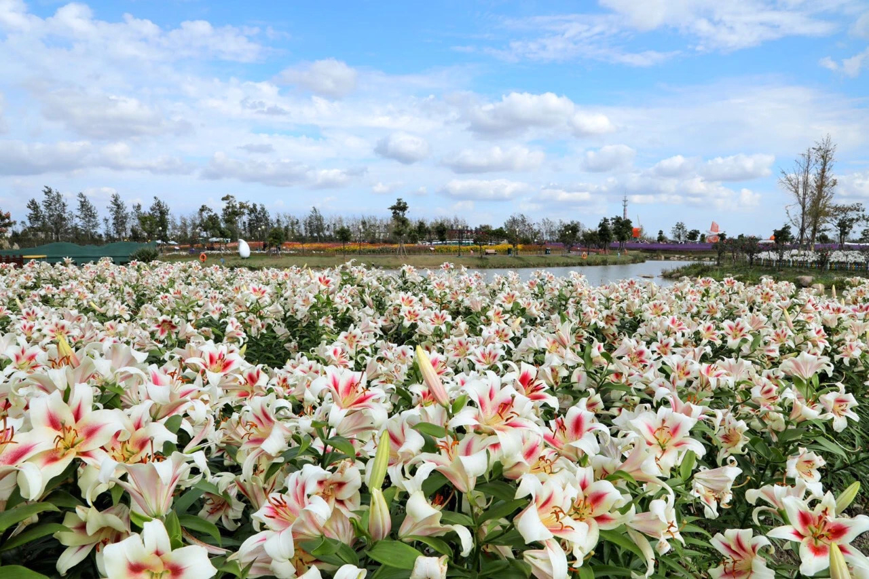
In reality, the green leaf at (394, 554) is 40 mm wide.
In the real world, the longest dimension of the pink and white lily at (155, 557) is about 165 mm.
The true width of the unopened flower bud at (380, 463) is 27 mm.
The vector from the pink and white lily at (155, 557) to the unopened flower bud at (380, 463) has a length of 372 mm.
